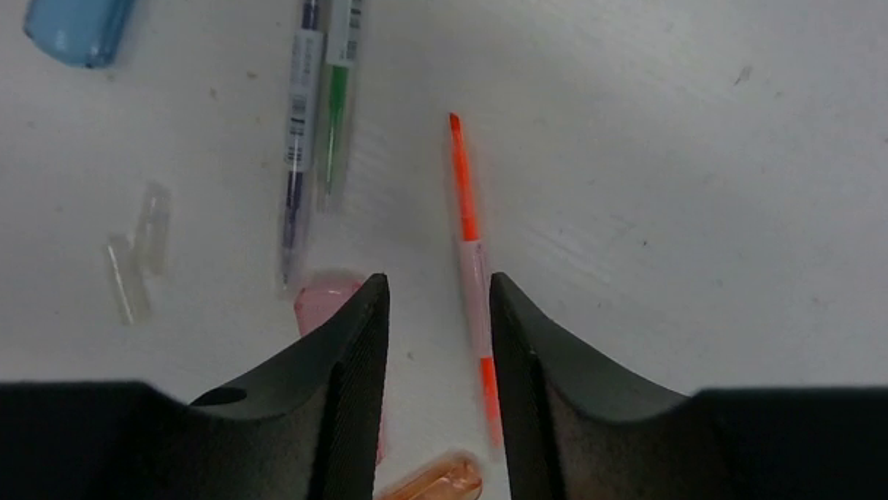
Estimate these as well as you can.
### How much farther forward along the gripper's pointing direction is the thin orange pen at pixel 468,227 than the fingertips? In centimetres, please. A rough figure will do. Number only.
5

